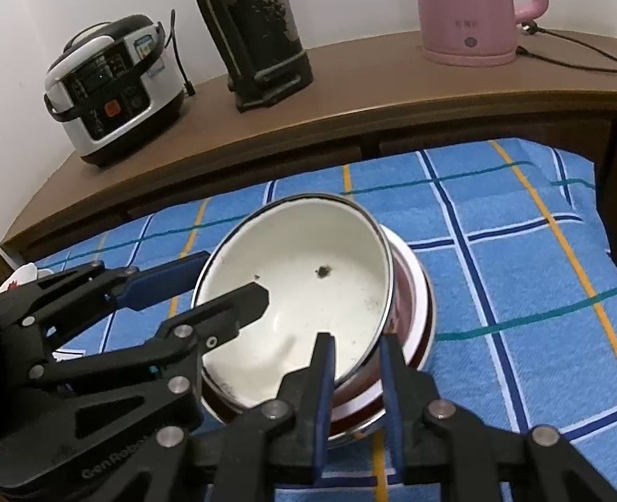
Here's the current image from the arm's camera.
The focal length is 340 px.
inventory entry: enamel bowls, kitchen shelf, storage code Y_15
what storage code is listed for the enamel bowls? the storage code is Y_15.
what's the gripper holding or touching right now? the rim of a white bowl
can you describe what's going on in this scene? black robot grippers are reaching over a table with a blue plaid cloth, where a white bowl with a dark rim is tilted up on top of other dishes. behind it there's a brown wooden surface with a silver and black cooker, a dark upright object and a pink kettle.
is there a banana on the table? no, there isn't one
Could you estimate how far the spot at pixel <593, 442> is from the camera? approx. 11.4 centimeters
